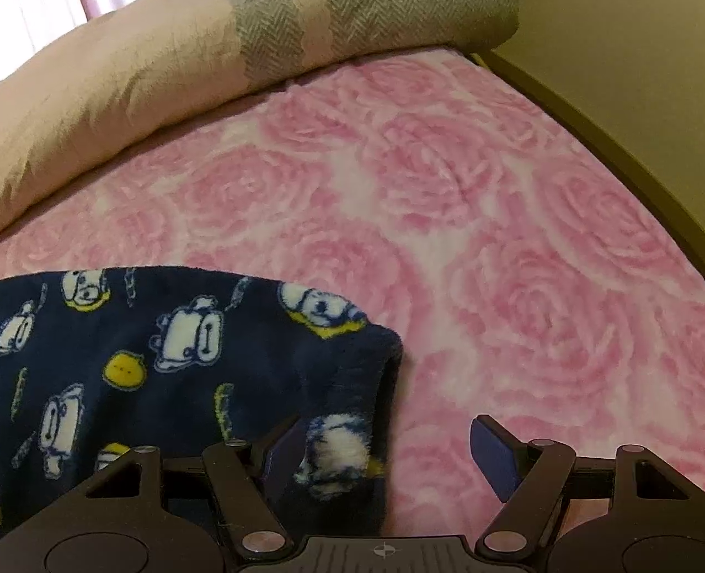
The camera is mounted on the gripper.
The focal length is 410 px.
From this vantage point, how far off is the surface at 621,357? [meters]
0.208

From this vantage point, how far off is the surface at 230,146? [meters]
0.394

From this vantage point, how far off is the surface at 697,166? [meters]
0.792

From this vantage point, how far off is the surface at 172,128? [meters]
0.443

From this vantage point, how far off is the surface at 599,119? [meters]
1.090

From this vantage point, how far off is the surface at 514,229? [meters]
0.277

